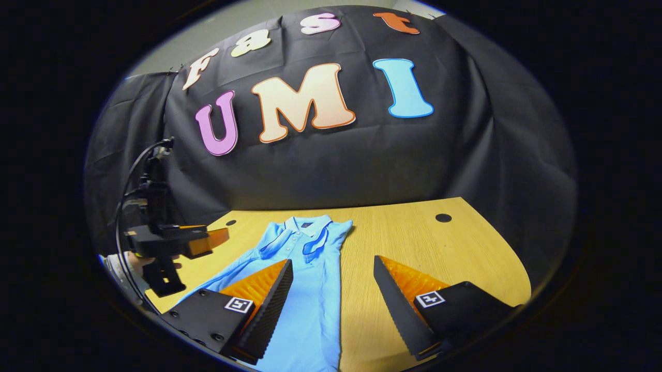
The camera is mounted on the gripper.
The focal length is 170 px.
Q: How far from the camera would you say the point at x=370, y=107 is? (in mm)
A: 469 mm
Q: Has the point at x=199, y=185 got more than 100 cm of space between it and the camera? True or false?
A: false
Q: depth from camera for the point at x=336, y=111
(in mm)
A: 489 mm
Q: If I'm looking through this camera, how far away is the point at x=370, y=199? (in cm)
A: 60.9 cm
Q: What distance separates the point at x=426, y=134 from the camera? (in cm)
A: 47.0 cm
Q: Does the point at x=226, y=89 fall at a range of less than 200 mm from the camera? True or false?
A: false
